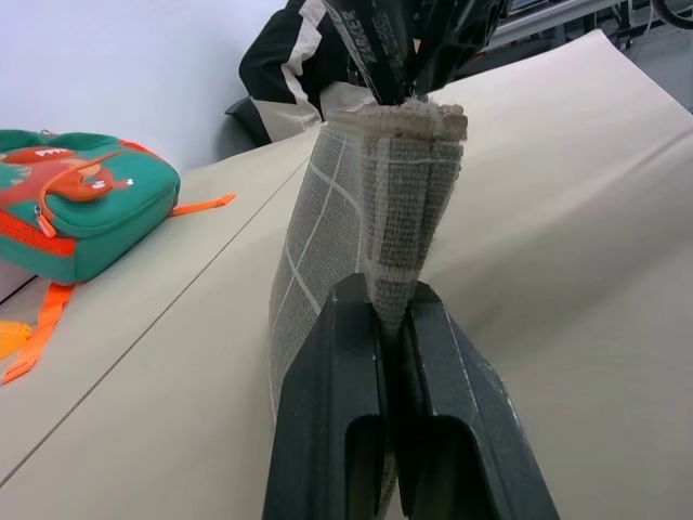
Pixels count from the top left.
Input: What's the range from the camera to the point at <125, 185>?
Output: Estimated at 53.8 centimetres.
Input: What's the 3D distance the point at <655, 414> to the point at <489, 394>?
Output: Just about 11.7 centimetres.
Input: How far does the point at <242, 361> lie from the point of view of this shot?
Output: Close to 25.8 centimetres.
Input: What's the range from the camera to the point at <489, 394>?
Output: About 6.2 centimetres from the camera.
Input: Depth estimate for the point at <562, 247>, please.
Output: 23.0 centimetres or so.
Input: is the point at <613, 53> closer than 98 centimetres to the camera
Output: Yep.
